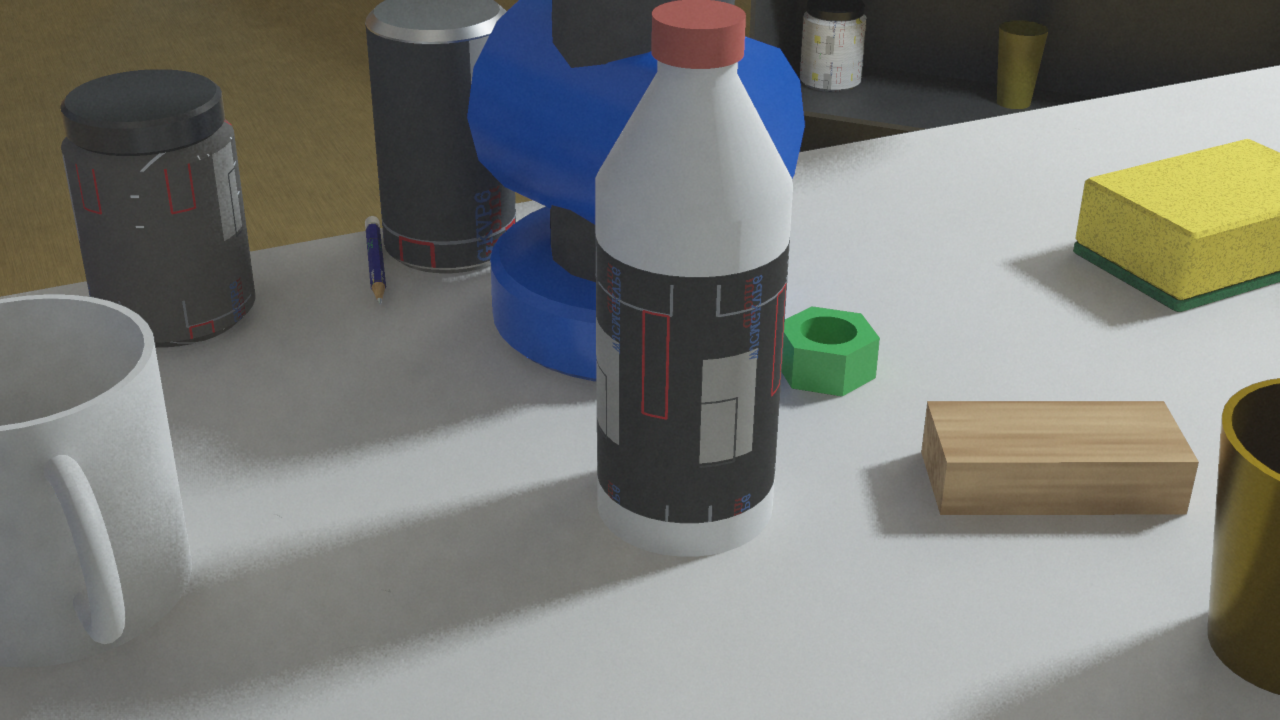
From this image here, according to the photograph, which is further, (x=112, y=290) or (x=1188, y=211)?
(x=1188, y=211)

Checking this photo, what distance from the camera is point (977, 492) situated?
586 millimetres

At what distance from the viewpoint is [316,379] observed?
0.672 meters

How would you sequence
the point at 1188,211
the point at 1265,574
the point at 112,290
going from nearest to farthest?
the point at 1265,574 → the point at 112,290 → the point at 1188,211

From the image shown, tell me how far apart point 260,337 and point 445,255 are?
0.099m

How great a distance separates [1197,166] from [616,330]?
0.384 m

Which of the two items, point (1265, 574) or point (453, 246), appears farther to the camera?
point (453, 246)

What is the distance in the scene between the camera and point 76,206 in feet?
2.190

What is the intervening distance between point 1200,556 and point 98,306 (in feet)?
1.322

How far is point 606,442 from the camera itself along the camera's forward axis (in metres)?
0.564

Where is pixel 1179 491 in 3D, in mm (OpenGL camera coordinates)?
(203, -49, -587)

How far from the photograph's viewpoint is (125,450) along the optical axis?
49.8 centimetres

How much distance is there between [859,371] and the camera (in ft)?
2.182

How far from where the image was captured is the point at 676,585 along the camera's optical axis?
0.554 metres

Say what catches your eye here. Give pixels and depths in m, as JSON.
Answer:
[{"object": "jar", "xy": [159, 201], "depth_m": 0.654}, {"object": "block", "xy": [1057, 458], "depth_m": 0.582}]

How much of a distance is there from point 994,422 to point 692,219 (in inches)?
6.79

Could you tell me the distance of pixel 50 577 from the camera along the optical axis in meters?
0.498

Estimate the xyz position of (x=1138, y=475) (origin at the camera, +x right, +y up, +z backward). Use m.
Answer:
(0.186, -0.043, -0.583)
